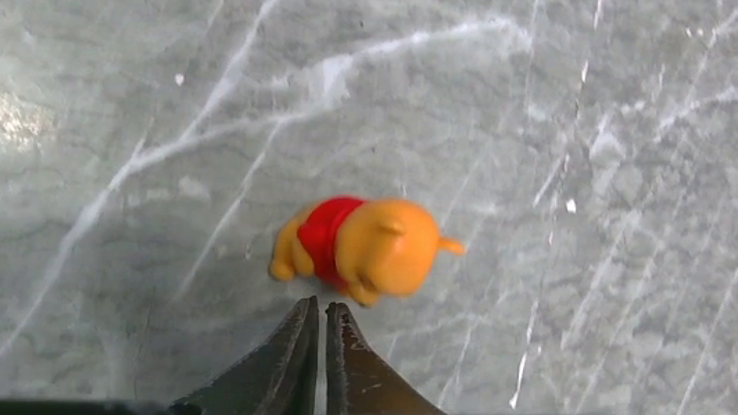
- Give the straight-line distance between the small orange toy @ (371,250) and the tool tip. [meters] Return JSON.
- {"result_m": 0.029}
